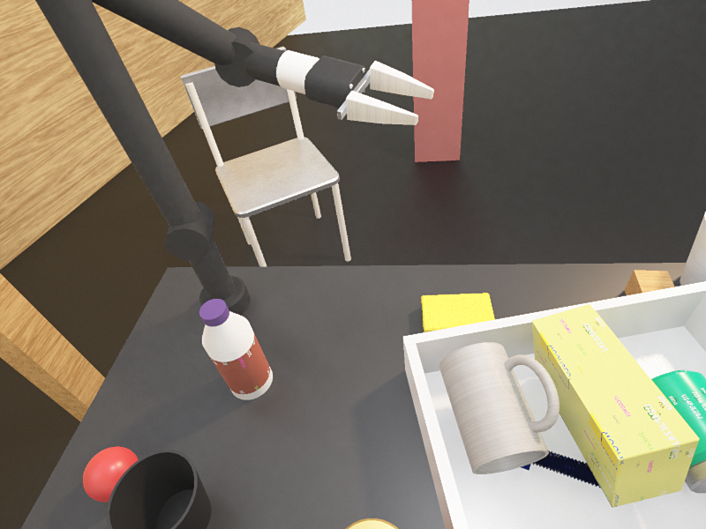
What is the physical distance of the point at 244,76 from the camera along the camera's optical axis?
55.6cm

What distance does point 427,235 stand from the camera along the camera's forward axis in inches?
82.62

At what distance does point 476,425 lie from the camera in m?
0.416

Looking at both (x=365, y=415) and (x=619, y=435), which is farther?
(x=365, y=415)

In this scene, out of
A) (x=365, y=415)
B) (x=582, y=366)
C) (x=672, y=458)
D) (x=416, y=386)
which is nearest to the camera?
(x=672, y=458)

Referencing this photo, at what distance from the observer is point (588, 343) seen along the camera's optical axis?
1.440 feet

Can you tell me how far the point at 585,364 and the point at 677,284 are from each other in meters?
0.315

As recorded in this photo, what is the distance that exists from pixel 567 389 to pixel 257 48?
524 millimetres

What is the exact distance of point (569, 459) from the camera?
1.475ft

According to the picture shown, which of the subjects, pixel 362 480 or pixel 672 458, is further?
pixel 362 480

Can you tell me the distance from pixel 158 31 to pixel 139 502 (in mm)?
500

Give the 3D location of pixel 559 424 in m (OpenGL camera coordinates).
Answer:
(0.237, -0.184, -0.497)

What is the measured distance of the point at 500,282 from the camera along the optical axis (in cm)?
66.0

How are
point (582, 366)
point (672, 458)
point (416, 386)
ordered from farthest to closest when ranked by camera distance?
point (416, 386) → point (582, 366) → point (672, 458)

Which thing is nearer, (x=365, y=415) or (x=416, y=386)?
(x=416, y=386)

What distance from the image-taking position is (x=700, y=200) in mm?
2045

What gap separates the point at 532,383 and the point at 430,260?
1.457m

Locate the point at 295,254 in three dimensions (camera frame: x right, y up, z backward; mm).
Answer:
(-282, 50, -2118)

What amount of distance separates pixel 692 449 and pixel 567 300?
0.288 meters

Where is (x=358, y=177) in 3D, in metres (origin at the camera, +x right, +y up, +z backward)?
(0.033, 0.505, -2.522)

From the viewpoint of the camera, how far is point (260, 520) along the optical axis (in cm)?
46.6

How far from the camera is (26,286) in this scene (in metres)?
2.191

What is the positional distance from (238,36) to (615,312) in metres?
0.575
